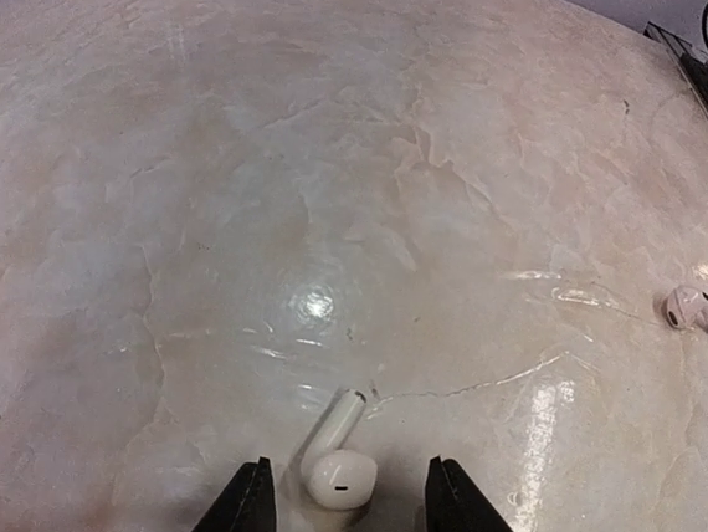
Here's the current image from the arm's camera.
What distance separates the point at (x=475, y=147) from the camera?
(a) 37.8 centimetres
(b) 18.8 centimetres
(b)
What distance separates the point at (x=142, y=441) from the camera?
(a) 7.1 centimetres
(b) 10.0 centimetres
(b)
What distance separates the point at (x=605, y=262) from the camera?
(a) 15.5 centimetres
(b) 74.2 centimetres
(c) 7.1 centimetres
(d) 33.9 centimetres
(a)
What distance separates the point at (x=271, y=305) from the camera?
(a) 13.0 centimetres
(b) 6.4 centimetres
(a)
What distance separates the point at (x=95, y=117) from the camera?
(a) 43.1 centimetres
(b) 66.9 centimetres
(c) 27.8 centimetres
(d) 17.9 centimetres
(d)
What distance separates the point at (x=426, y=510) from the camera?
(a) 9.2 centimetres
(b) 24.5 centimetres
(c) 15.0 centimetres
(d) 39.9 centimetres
(a)
